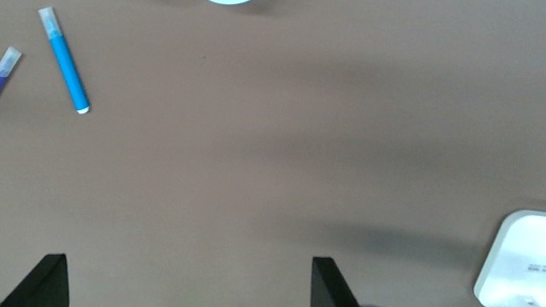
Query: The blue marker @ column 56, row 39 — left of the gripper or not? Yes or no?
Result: yes
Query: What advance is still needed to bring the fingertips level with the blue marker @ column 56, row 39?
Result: 34.0 cm
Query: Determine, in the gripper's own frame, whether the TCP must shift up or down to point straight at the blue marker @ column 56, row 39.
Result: up
